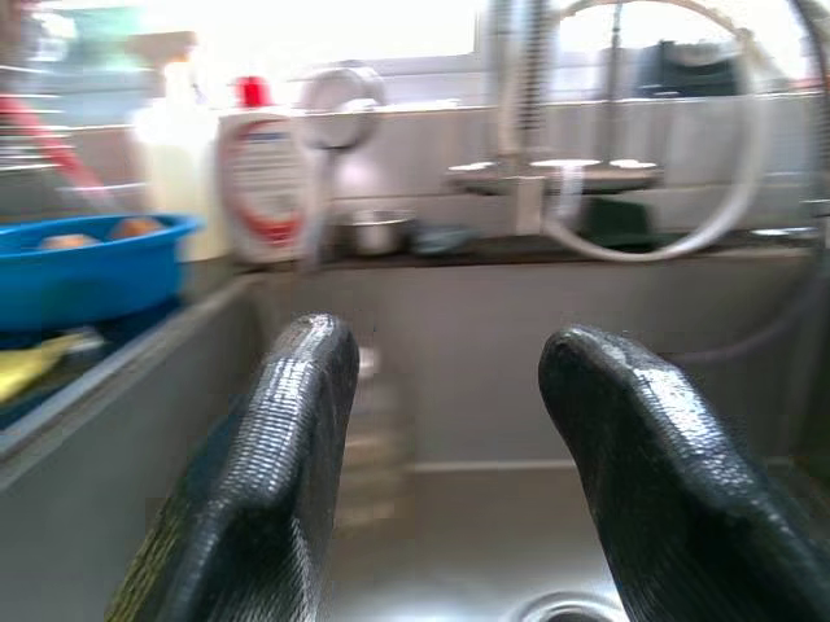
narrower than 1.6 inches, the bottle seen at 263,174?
Nope

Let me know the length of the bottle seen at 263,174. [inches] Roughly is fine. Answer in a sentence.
The maximum extent of the bottle seen at 263,174 is roughly 6 inches.

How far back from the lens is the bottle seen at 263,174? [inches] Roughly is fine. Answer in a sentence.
The bottle seen at 263,174 has a depth from the camera of 17 inches.

